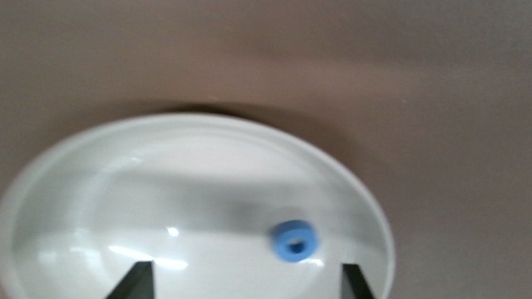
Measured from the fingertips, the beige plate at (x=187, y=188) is 56mm away.
